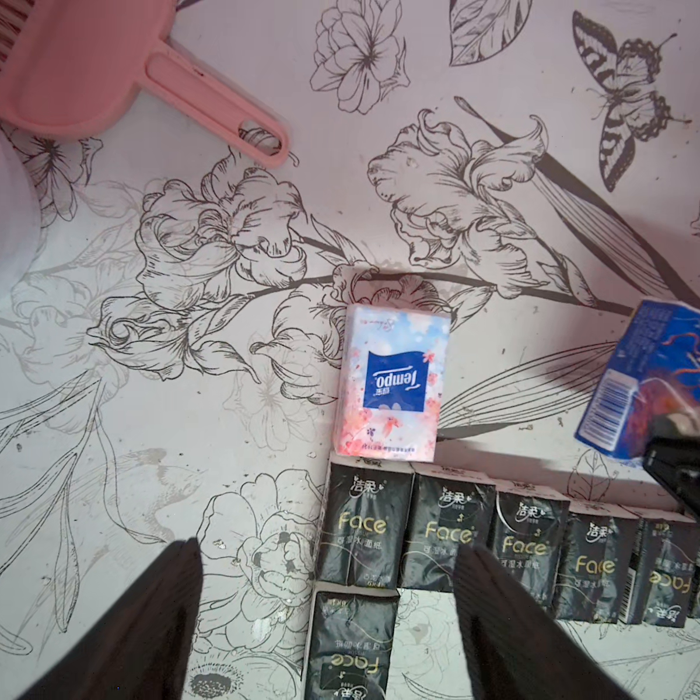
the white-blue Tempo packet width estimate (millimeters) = 53
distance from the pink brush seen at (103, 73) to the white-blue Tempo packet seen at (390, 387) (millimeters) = 205
